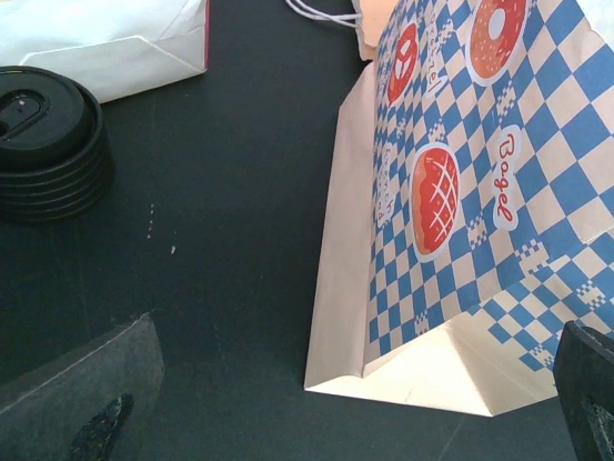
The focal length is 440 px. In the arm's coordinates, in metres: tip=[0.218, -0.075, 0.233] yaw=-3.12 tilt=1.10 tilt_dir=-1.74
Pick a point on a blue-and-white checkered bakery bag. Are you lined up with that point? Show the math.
Blue-and-white checkered bakery bag: at (541, 186)
Spot straight below the gripper: (239, 447)
Offset right in the image ≈ 0.059 m
Offset up in the image ≈ 0.056 m
Image right, in the arm's axes = (cos(yaw), sin(yaw)) = (cos(-3.12), sin(-3.12)) = (-1.000, -0.022)
Image up, in the arm's axes = (-sin(yaw), cos(yaw)) = (0.022, -1.000)
Move = offset right · image right + offset up · image up = 0.059 · (-1.000, -0.022) + 0.056 · (0.022, -1.000) = (-0.058, -0.057) m
Goal = tip + move = (0.218, -0.075) + (-0.058, -0.057) = (0.160, -0.132) m
Length of the move = √((-0.058)² + (-0.057)²) = 0.081 m
Lined up (within 0.02 m)? 0.081 ≥ 0.02, so no
